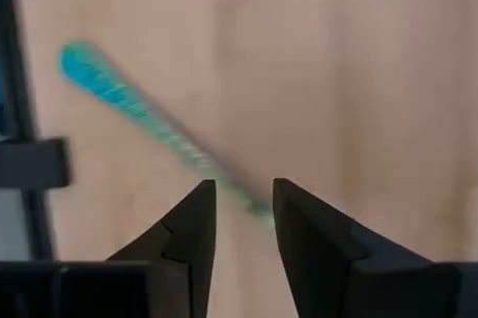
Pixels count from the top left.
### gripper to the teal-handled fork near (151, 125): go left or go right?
left

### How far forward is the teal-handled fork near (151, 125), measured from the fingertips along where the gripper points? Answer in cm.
4.5 cm

